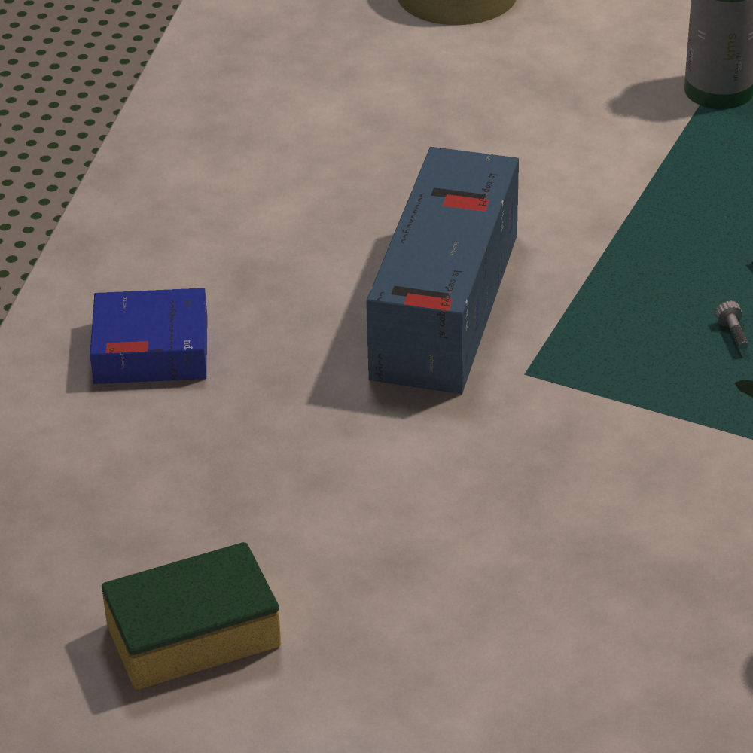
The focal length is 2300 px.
Please estimate how far the box at (443, 270) lies from the sponge at (191, 615). Use metres. Answer in JSON.

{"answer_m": 0.35}

Please estimate how far pixel (448, 336) lies from the bolt at (732, 319). Use metres. Answer in JSON.

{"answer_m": 0.23}

Please estimate how far pixel (440, 560) lies from pixel (482, 245). Use metres. Answer in JSON.

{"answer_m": 0.26}

Please estimate how far pixel (221, 622) lies from pixel (114, 606). Use metres. Answer in JSON.

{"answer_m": 0.07}

